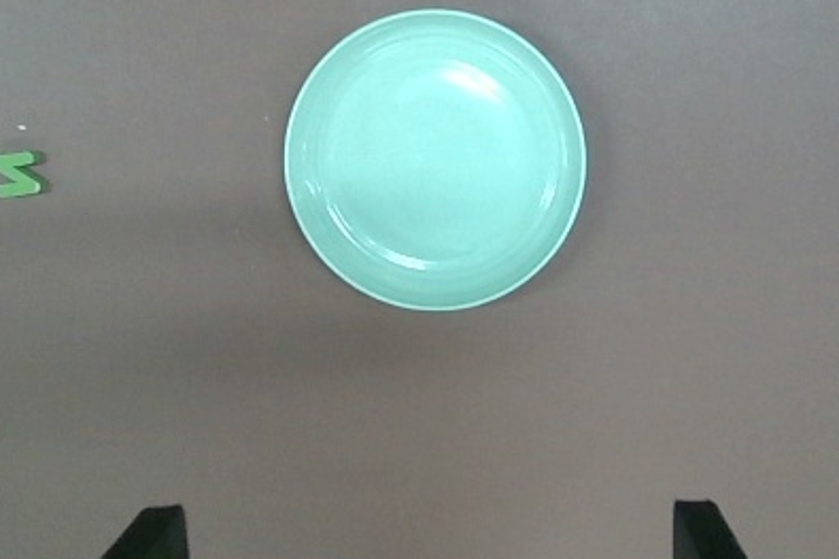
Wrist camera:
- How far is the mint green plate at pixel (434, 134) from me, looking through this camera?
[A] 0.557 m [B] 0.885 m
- [A] 0.557 m
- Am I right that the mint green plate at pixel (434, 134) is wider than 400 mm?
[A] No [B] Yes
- [A] No
